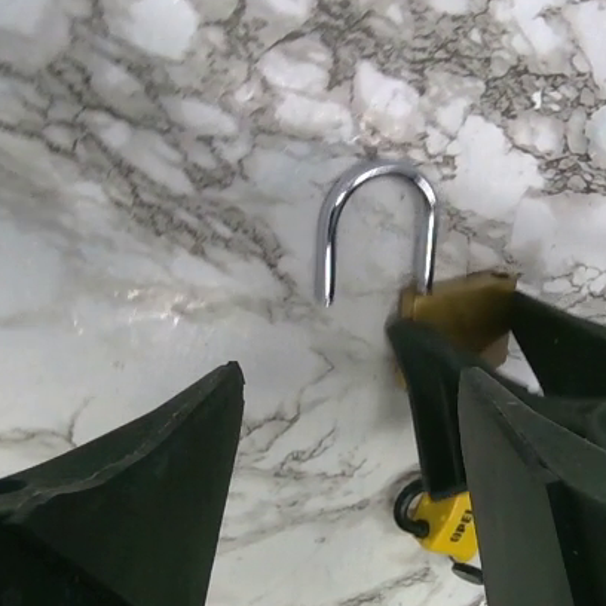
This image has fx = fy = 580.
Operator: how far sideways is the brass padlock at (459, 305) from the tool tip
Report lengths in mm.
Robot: Right by 47 mm.
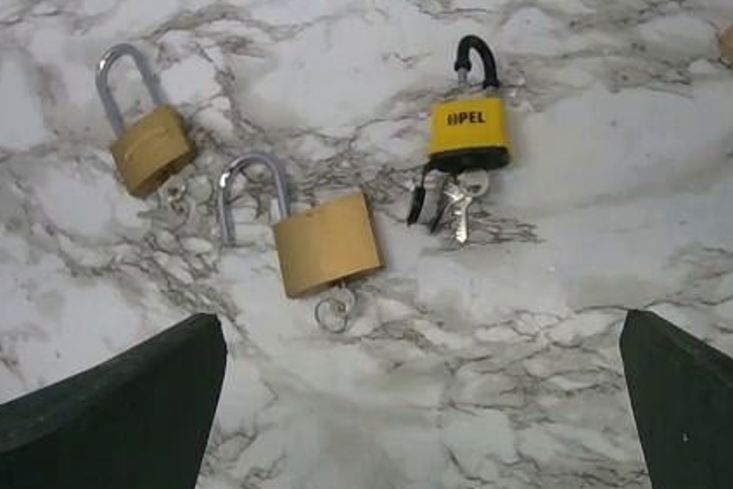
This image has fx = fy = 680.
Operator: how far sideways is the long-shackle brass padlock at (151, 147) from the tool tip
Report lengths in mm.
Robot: Left by 203 mm.
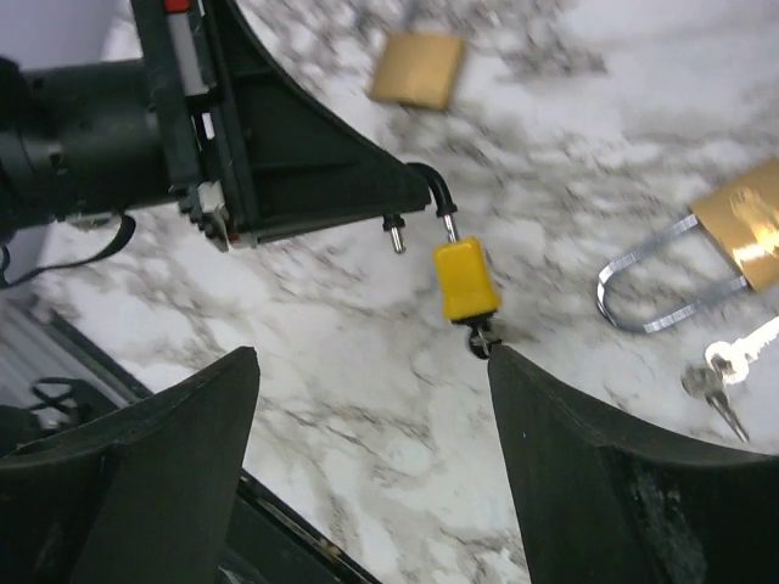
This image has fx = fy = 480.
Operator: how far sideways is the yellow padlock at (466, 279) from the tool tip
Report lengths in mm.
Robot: Right by 42 mm.
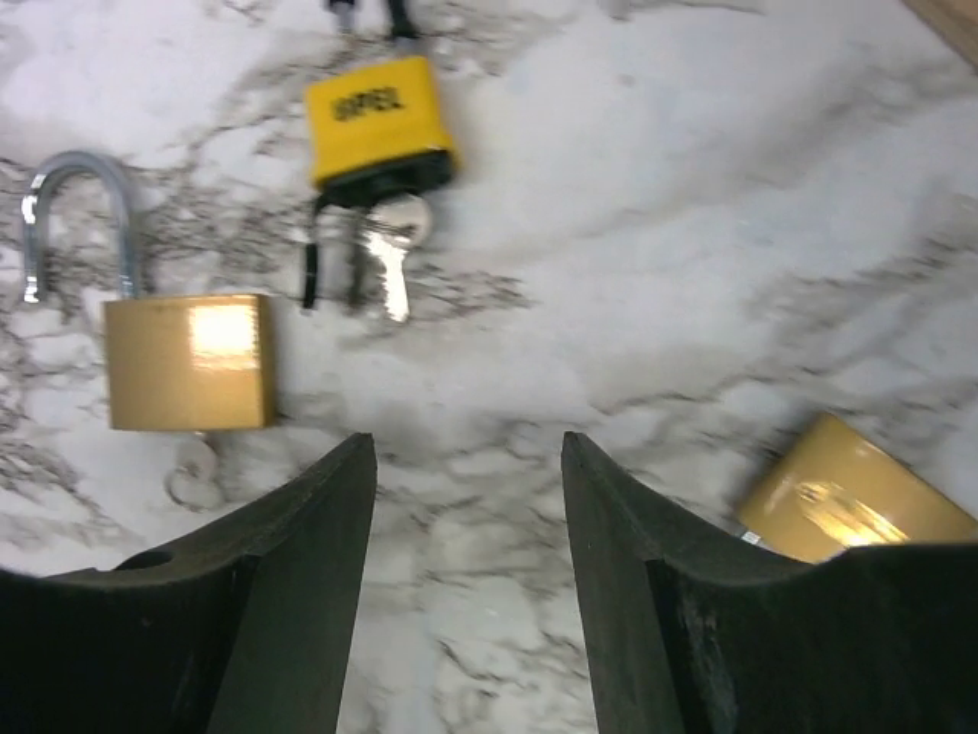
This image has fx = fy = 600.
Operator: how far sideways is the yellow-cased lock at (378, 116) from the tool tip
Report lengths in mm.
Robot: Left by 30 mm.
